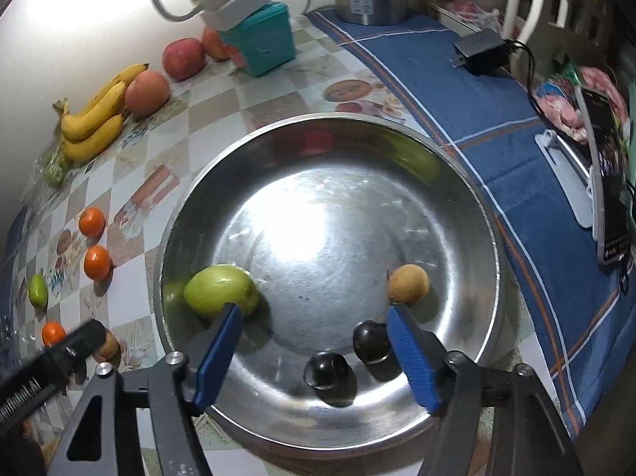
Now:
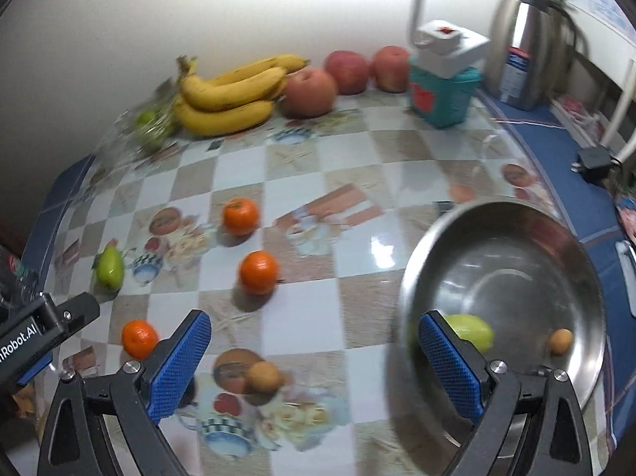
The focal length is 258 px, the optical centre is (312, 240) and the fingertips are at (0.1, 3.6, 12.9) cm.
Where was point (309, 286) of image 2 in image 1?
[129, 265]
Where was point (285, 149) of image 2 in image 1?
[127, 153]
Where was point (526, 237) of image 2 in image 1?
[343, 155]
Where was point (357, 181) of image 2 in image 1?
[167, 160]
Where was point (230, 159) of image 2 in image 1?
[95, 176]
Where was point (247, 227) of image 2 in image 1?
[95, 229]
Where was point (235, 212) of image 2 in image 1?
[83, 221]
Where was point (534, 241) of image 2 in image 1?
[358, 156]
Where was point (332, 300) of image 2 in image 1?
[142, 273]
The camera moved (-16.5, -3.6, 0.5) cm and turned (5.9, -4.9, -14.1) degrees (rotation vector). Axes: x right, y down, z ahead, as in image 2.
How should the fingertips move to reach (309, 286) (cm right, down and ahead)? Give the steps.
Same point in image 1: (129, 265)
Lens distortion: too large to triangulate
Depth by eye ≈ 21.9 cm
Right of the camera = (x - centre x) * depth / focal length = (309 - 312) * 21.9 / 258 = -0.3 cm
Down from the camera = (y - centre y) * depth / focal length = (286 - 240) * 21.9 / 258 = 3.9 cm
Offset = (right, down, depth) - fingertips = (-0.3, 3.9, 21.9) - (0.1, 3.6, 12.9) = (-0.4, 0.3, 9.0) cm
If I closed now, would that point be between the fingertips? no
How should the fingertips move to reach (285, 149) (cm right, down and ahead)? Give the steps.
Same point in image 1: (127, 153)
Lens distortion: too large to triangulate
Depth by eye ≈ 30.4 cm
Right of the camera ≈ -3.3 cm
Down from the camera ≈ -11.2 cm
Offset = (right, down, depth) - fingertips = (-3.3, -11.2, 30.4) - (0.1, 3.6, 12.9) = (-3.4, -14.8, 17.5) cm
If I closed now, would that point be between the fingertips? no
